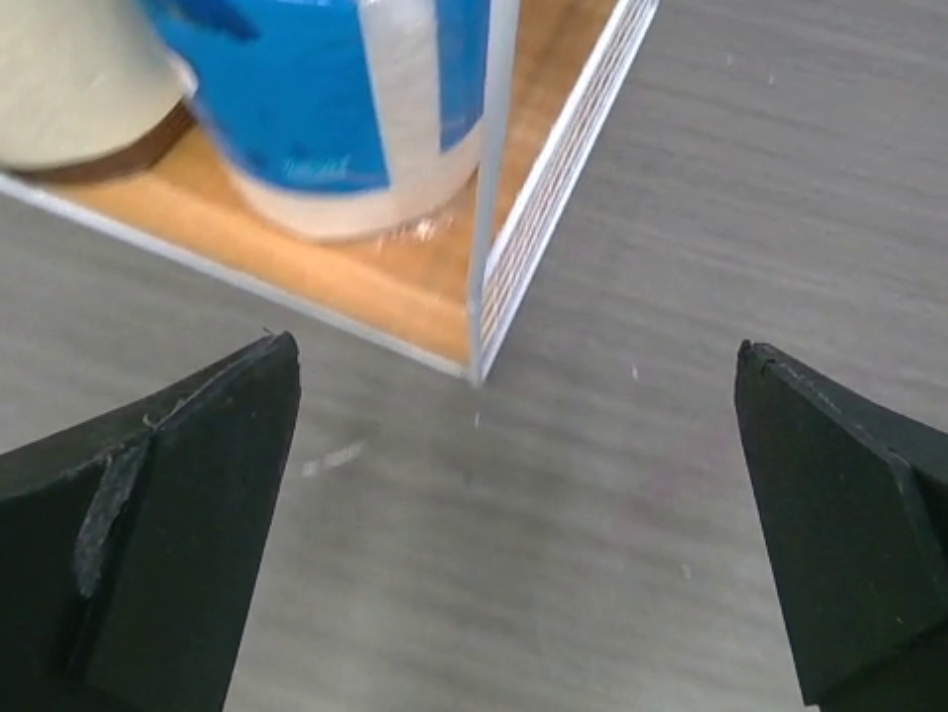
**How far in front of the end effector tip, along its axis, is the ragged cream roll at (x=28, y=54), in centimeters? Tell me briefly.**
Still 11.0 centimeters.

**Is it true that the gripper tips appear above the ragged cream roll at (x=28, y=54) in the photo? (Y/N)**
N.

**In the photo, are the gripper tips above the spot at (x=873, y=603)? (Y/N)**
Y.

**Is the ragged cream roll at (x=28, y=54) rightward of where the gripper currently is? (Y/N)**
N

